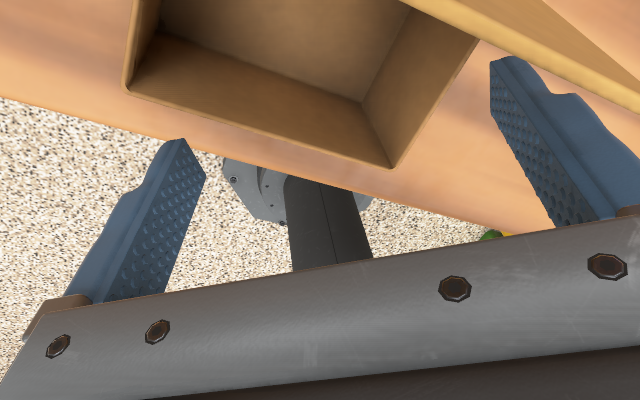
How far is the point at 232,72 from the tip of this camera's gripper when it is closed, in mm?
49

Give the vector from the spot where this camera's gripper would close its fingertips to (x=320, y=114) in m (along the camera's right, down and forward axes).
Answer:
(-0.004, -0.008, 0.019)

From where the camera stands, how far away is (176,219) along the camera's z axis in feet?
0.458

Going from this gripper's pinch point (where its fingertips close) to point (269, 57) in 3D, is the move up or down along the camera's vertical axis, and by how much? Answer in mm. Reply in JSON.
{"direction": "up", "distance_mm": 35}

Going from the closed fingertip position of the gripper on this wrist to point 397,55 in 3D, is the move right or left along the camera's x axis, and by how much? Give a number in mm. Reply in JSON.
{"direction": "right", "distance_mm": 29}

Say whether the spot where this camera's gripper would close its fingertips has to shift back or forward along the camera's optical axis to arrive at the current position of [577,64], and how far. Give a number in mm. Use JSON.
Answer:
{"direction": "back", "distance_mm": 90}

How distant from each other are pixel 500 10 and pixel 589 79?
18mm

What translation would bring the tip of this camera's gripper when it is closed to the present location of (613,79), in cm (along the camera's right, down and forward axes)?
(4.2, 0.8, -8.6)

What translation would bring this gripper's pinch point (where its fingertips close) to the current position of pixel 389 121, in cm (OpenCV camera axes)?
(2.4, -0.5, 1.9)

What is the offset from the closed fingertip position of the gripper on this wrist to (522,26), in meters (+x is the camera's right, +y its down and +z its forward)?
(0.026, 0.001, -0.089)

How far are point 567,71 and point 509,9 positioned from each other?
0.015 metres

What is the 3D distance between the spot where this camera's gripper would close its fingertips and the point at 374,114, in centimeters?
4.0

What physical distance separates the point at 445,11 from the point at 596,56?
4.1 cm

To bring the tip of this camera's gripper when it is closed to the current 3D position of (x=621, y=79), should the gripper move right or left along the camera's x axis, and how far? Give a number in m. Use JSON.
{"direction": "right", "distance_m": 0.047}

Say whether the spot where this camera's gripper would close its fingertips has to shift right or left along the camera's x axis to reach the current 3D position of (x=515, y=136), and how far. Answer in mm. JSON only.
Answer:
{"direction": "right", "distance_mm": 54}

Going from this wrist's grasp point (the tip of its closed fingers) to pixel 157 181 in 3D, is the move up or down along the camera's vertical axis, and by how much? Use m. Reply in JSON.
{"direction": "down", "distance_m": 0.022}

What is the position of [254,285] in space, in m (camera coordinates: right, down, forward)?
(-0.012, 0.015, 0.073)

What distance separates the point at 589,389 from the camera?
0.047 meters

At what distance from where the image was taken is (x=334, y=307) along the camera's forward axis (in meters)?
0.065

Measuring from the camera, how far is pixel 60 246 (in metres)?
1.239
